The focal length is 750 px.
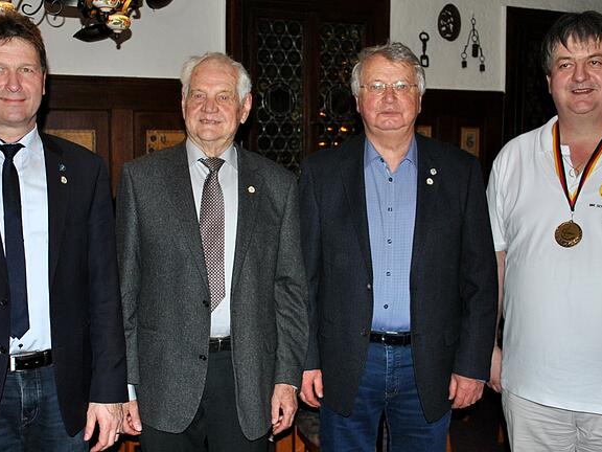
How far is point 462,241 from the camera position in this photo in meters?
2.73

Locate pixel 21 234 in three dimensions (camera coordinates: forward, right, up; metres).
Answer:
(2.23, -0.83, -0.03)

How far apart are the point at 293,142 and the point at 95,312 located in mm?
4247

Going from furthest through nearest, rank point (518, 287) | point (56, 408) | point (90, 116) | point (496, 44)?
point (496, 44)
point (90, 116)
point (518, 287)
point (56, 408)

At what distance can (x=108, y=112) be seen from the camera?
5.81m

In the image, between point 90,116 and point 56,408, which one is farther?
point 90,116

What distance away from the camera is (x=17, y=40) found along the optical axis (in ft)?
7.42

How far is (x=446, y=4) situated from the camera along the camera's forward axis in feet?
22.7

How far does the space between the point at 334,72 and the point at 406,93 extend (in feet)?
13.1

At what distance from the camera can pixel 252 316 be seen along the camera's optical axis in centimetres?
250

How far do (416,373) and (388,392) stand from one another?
0.13 meters

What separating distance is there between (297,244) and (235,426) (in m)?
0.65

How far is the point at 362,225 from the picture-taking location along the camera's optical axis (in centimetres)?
264

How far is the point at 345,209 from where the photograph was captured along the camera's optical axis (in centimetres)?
268

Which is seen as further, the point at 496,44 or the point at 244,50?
the point at 496,44

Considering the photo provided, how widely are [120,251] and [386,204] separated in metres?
0.94

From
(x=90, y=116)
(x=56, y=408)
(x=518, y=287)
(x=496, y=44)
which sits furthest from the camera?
(x=496, y=44)

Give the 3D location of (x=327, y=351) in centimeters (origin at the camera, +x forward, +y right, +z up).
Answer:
(269, 10, -45)

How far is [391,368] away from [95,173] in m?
1.21

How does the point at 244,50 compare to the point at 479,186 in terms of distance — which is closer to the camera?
the point at 479,186

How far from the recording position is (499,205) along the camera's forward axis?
2.85 metres

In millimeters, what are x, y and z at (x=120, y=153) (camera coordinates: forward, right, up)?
(5885, -1421, 573)

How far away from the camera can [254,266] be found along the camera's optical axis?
2.52m
